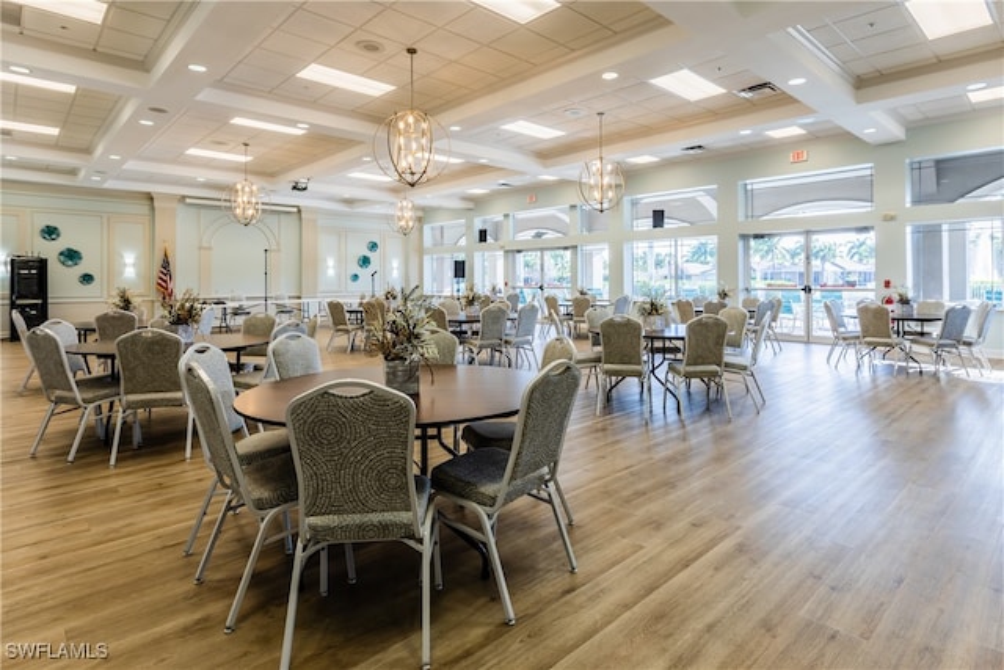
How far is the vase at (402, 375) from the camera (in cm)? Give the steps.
Edge pixels: (383, 377), (420, 377)
Real size: about 17.7 cm
Size in the image = 420 - 383 = 37 px
Focal length: about 590 px
Depth = focal length * real size / size in the image = 590 * 17.7 / 37 = 282.2 cm
